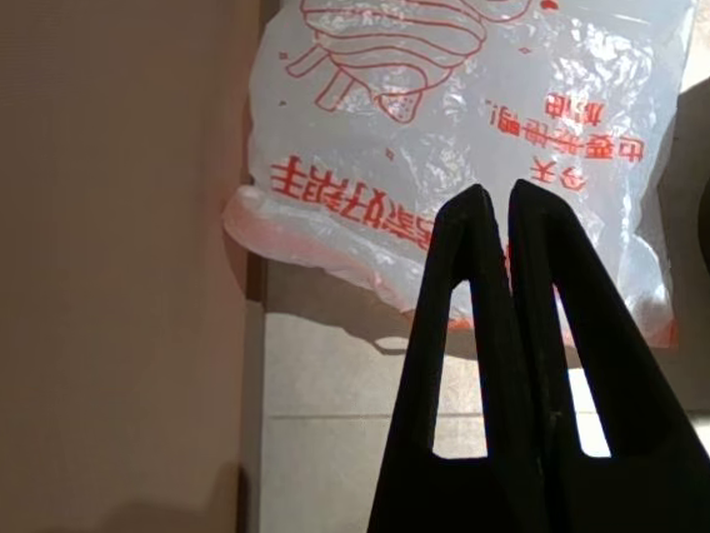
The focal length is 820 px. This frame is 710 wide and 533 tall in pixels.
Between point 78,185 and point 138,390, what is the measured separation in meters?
0.13

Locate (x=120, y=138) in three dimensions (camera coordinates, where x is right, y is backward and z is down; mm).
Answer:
(-113, -414, -63)

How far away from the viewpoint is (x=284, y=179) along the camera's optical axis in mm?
578

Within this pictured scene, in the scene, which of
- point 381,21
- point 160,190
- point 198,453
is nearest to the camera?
point 160,190

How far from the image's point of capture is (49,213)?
34.1 centimetres

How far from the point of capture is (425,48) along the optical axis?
0.67 meters

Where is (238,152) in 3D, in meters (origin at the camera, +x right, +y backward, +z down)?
(-0.091, -0.670, -0.092)

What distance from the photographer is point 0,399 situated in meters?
0.31

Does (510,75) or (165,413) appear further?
(510,75)

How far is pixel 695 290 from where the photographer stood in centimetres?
73.6

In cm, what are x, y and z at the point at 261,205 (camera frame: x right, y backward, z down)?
(-6.1, -56.8, -4.2)

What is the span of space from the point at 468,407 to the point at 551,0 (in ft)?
1.21

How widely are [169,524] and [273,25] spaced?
1.274 feet

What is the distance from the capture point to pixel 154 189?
468mm

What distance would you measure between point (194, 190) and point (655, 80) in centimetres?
42.9

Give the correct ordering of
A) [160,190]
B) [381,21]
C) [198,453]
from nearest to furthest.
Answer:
[160,190], [198,453], [381,21]

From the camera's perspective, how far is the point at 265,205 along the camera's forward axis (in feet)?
1.86

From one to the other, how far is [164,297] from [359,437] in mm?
314

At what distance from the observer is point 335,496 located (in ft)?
2.40

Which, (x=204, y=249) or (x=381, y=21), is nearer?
(x=204, y=249)

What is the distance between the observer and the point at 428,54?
0.67 meters

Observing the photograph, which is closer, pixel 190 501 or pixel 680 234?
pixel 190 501

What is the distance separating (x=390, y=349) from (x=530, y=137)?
23.4 centimetres
